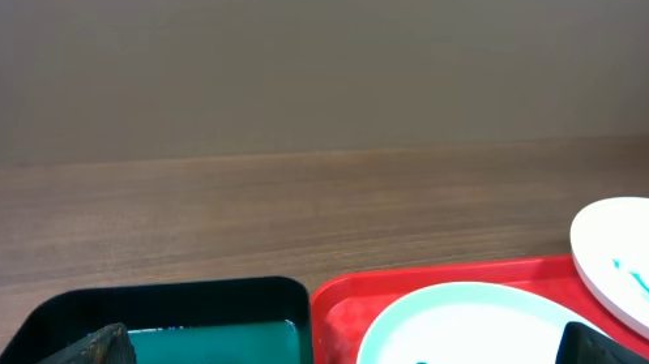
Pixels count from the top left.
Relative to the camera, the point at (x=563, y=144) sits at a depth of 64 centimeters.
Relative to the camera, the point at (x=89, y=212) sits at a depth of 47 centimeters.
Relative to the camera, the point at (x=366, y=145) sits at a depth of 62 centimeters.
